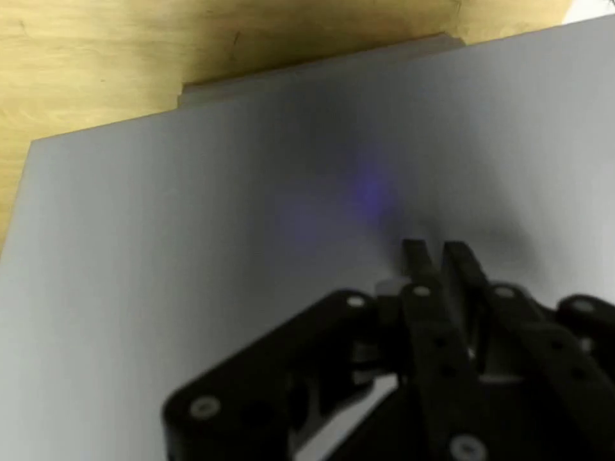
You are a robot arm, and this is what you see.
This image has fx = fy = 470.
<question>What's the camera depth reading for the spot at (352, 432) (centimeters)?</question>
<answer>8.6</answer>
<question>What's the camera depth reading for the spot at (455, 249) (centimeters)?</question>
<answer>15.4</answer>
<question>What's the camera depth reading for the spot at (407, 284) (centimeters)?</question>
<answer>13.0</answer>
